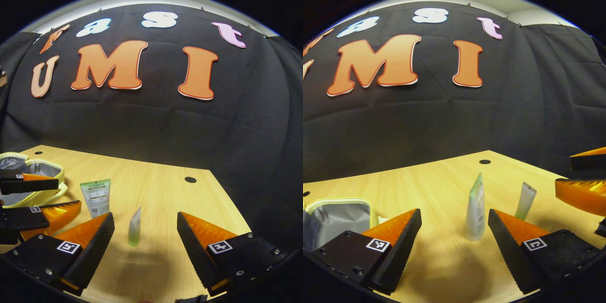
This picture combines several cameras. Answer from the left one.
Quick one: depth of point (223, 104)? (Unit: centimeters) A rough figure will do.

53 cm

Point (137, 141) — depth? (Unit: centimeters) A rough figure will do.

66 cm

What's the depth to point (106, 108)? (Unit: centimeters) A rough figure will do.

60 cm

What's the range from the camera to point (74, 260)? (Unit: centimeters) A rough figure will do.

5 cm

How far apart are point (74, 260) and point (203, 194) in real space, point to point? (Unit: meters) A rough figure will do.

0.48 m

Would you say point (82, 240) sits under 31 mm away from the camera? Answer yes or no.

No

